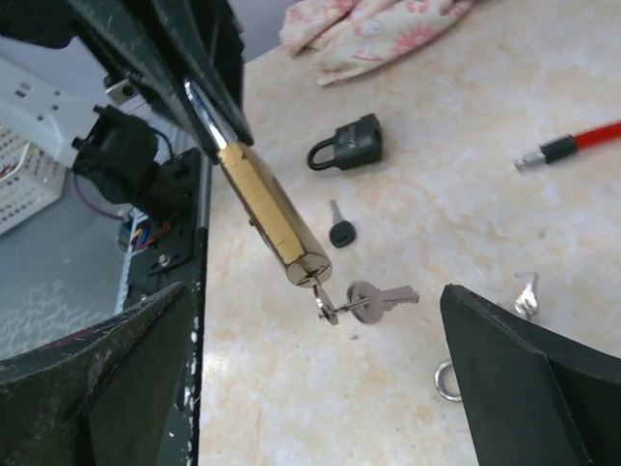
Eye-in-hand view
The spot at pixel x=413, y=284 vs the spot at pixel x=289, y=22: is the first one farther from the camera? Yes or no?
No.

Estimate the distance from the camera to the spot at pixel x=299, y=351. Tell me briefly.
About 38.1 cm from the camera.

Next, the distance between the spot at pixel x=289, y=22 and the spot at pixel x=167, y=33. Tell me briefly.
approx 52.6 cm

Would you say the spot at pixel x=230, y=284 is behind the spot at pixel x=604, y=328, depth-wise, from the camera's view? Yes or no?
Yes.

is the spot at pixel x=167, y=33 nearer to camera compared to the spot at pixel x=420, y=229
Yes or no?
Yes.

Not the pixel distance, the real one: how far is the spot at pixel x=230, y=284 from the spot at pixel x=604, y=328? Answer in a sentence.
That's roughly 34.6 cm.

